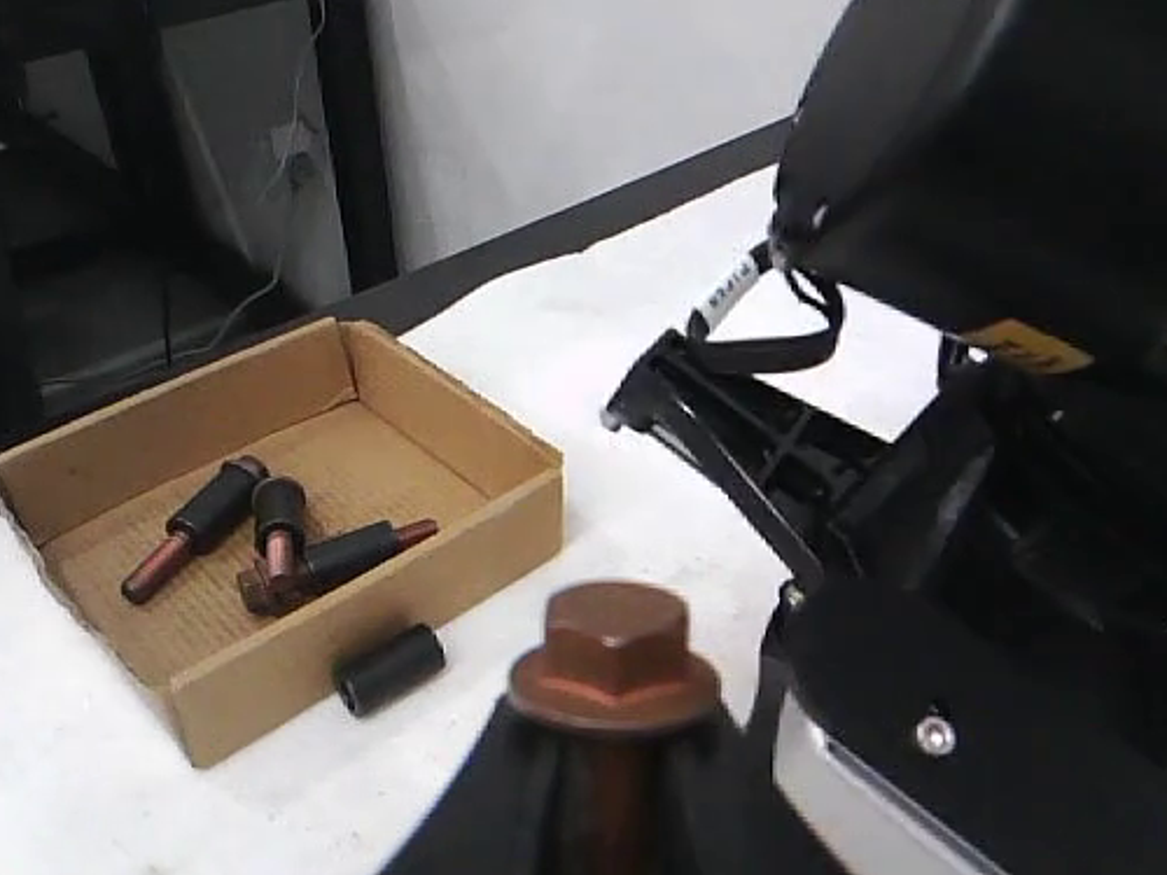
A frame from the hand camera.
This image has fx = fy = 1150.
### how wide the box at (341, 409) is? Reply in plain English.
About 6.5 in, judging by the image.

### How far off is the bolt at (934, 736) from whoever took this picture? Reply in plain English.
5.9 in or so.

